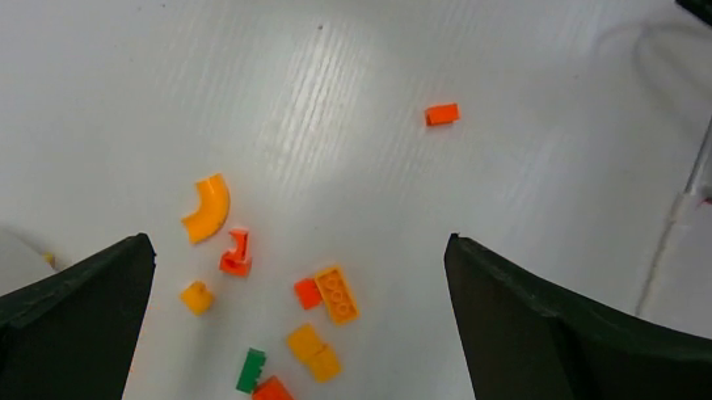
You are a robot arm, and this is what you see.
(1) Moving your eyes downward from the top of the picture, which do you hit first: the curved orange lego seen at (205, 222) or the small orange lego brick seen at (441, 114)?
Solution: the small orange lego brick
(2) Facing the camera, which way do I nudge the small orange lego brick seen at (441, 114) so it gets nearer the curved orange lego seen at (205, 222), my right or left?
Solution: right
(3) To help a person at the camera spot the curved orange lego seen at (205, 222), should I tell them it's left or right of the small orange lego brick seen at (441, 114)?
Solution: left
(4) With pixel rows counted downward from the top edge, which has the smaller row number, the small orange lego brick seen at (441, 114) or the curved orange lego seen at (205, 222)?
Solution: the small orange lego brick
